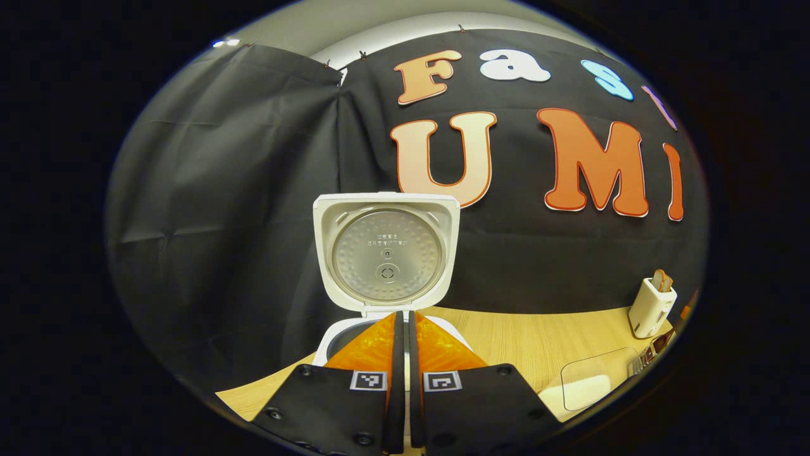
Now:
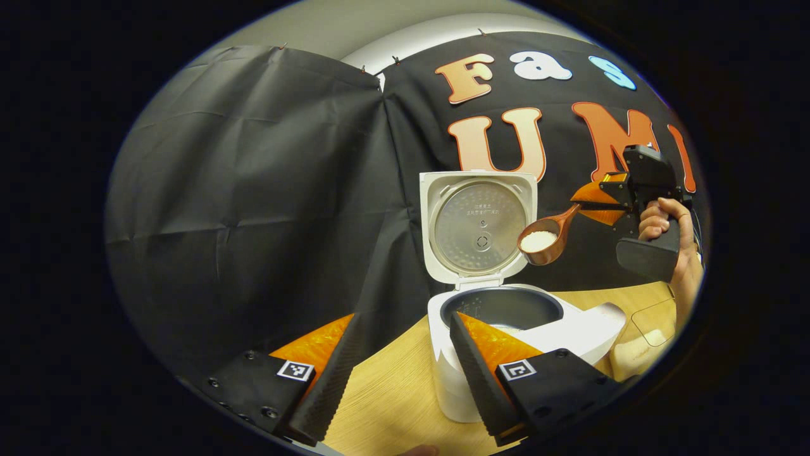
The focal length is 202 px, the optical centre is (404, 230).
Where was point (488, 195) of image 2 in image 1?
[393, 224]
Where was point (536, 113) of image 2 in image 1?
[491, 118]
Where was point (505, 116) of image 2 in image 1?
[453, 121]
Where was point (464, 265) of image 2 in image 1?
[369, 295]
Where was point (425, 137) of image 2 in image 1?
[370, 139]
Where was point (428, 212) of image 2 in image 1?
[323, 240]
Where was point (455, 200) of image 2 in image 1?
[354, 228]
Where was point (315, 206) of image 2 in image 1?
[245, 214]
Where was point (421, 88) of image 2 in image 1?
[376, 86]
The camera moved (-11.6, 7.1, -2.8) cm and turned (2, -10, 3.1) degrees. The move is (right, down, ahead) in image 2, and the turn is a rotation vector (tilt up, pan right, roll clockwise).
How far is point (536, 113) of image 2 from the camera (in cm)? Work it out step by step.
Match in image 1: (491, 118)
Lens distortion: too large to triangulate
Estimated depth ≈ 40.7 cm
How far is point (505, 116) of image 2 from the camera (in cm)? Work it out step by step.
Match in image 1: (453, 121)
Lens distortion: too large to triangulate
Estimated depth ≈ 48.1 cm
